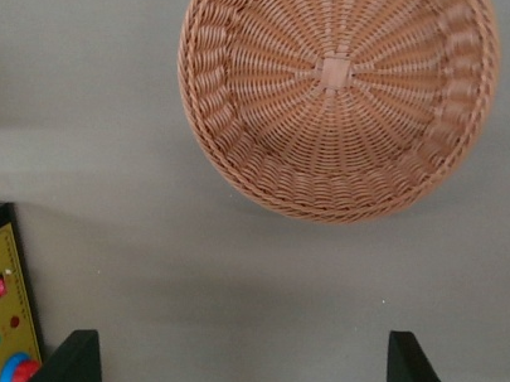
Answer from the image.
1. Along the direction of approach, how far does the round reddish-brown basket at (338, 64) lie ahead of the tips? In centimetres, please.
34.8 centimetres.
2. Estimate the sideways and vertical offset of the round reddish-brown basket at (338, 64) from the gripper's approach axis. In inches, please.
2.7 inches right, 4.5 inches up.
